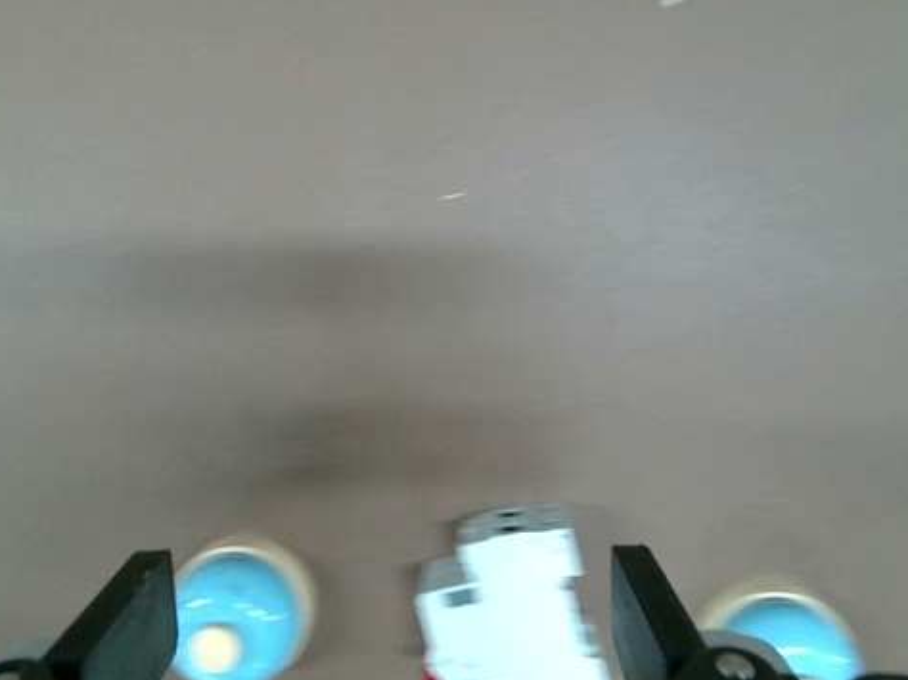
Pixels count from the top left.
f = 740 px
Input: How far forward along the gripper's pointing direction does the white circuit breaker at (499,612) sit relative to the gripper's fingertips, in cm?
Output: about 13.1 cm
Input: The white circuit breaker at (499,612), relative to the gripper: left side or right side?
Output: right
